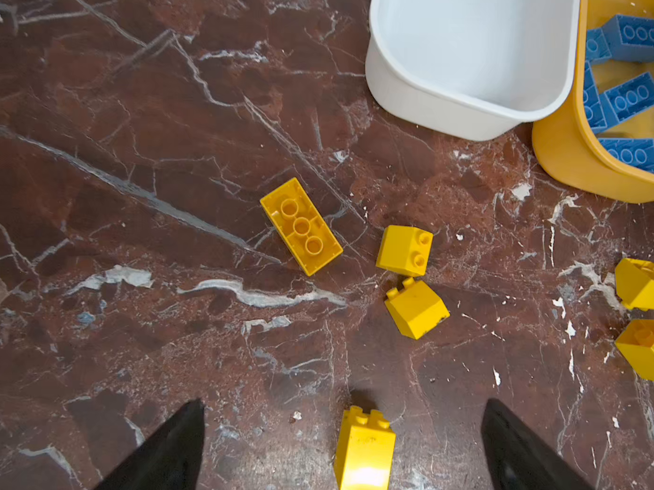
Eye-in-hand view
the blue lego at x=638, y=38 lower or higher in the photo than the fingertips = higher
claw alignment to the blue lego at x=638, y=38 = 301 mm to the right, 113 mm up
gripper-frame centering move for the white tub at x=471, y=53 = 130 mm to the right, 101 mm up
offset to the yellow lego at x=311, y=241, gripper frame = 20 mm to the left, 20 mm down, 150 mm forward
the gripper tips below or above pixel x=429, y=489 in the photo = above
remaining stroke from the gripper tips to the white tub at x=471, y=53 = 287 mm
